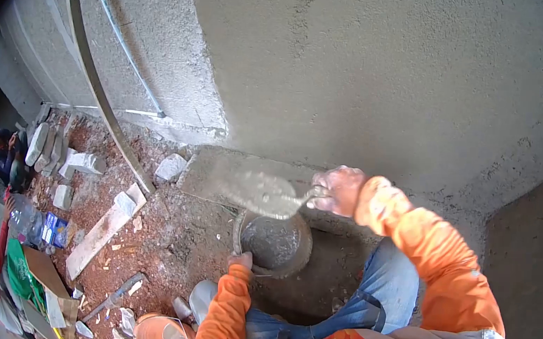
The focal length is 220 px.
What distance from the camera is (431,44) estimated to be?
29.4cm

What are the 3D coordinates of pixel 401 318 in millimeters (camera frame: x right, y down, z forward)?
(296, 344, 339)

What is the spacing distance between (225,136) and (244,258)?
23.08 inches

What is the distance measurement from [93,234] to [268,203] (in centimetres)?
112.2

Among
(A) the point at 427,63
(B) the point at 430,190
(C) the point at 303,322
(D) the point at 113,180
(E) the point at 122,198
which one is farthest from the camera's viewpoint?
(D) the point at 113,180

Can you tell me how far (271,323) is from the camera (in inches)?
17.09

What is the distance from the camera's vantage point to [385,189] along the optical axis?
28.3cm

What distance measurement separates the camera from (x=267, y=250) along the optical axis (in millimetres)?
676

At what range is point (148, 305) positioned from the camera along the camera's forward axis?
661 millimetres

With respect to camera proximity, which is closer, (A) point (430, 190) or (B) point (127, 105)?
(A) point (430, 190)

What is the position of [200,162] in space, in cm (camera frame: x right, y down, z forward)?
(-34.6, -3.6, 100.6)

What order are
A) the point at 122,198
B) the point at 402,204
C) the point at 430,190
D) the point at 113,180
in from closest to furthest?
1. the point at 402,204
2. the point at 430,190
3. the point at 122,198
4. the point at 113,180

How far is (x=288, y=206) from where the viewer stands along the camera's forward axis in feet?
1.19

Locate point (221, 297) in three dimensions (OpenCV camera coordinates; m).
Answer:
(-0.118, 0.285, 0.413)

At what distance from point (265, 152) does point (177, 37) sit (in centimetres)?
59.2

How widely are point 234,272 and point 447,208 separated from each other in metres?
0.93

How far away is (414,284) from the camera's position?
360mm

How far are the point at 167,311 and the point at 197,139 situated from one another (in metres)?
0.81

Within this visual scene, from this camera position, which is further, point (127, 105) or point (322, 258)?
point (127, 105)

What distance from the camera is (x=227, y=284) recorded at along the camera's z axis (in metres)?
0.45

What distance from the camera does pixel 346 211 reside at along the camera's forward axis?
1.002 ft

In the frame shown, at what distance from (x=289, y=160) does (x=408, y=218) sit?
69.2 cm

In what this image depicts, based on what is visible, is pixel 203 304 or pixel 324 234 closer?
pixel 203 304
